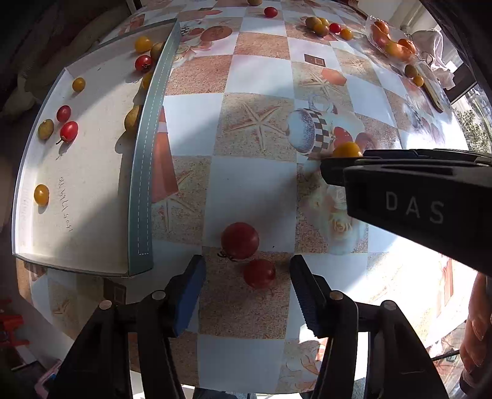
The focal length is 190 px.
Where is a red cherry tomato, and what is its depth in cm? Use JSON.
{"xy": [258, 273], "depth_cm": 11.0}
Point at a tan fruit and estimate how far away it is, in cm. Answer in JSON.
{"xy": [132, 118], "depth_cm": 11.5}
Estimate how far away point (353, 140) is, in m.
0.144
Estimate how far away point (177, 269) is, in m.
0.124
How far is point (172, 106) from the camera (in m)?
0.145
